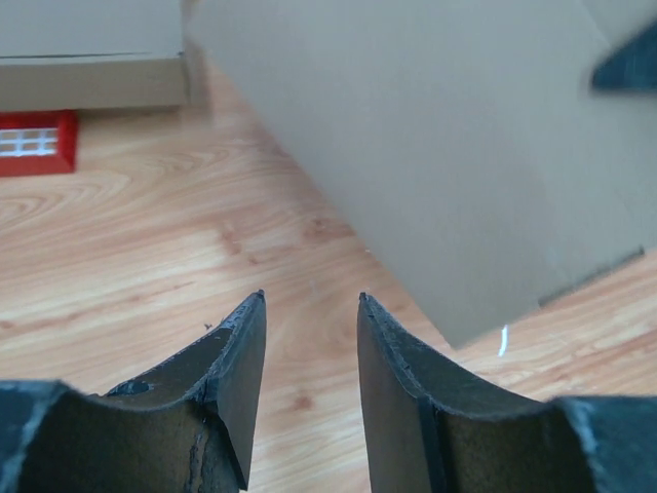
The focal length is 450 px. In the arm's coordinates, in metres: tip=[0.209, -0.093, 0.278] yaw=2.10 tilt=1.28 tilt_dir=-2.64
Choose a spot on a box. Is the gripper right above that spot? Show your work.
Box: pixel (34, 55)
Where the gripper would land: (279, 383)
Offset right in the picture ≈ -0.206 m
Offset up in the picture ≈ 0.227 m
Picture right, in the arm's axes = (cos(yaw), sin(yaw)) = (cos(2.10), sin(2.10)) = (-0.505, 0.863)
Picture up, in the arm's axes = (-sin(yaw), cos(yaw)) = (-0.863, -0.505)
Move = offset right × picture right + offset up × picture up = -0.206 × (-0.505, 0.863) + 0.227 × (-0.863, -0.505) = (-0.092, -0.292) m
Target = tip + move = (0.209, -0.093) + (-0.092, -0.292) = (0.117, -0.385) m
Length of the move = √((-0.092)² + (-0.292)²) = 0.306 m
Lined up (within 0.02 m)? 0.306 ≥ 0.02, so no
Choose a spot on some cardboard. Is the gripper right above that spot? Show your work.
Cardboard: pixel (505, 179)
Where the gripper would land: (279, 383)
Offset right in the picture ≈ 0.106 m
Offset up in the picture ≈ 0.085 m
Picture right, in the arm's axes = (cos(yaw), sin(yaw)) = (cos(2.10), sin(2.10)) = (-0.505, 0.863)
Picture up, in the arm's axes = (-sin(yaw), cos(yaw)) = (-0.863, -0.505)
Move = offset right × picture right + offset up × picture up = 0.106 × (-0.505, 0.863) + 0.085 × (-0.863, -0.505) = (-0.127, 0.049) m
Target = tip + move = (0.209, -0.093) + (-0.127, 0.049) = (0.082, -0.044) m
Length of the move = √((-0.127)² + 0.049²) = 0.136 m
Lined up (within 0.02 m)? 0.136 ≥ 0.02, so no
